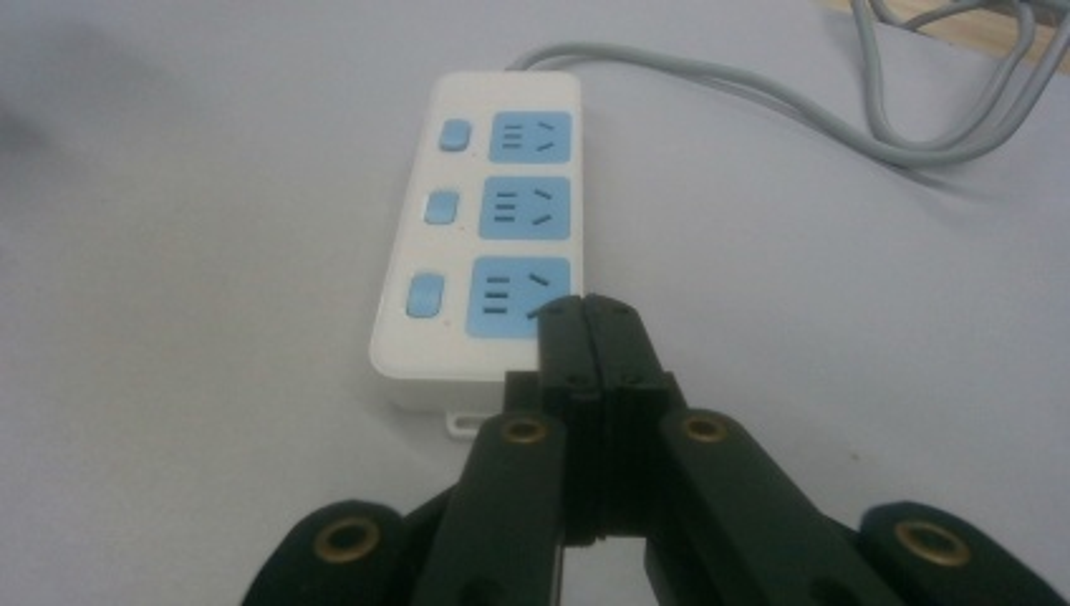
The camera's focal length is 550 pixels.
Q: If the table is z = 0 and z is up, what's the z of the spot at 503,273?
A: 3.0cm
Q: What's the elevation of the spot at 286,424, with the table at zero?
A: 0.0cm
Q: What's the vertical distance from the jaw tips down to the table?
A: 8.8cm
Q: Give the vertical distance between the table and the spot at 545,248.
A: 3.1cm
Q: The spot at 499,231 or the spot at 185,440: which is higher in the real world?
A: the spot at 499,231
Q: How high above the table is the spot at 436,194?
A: 3.0cm
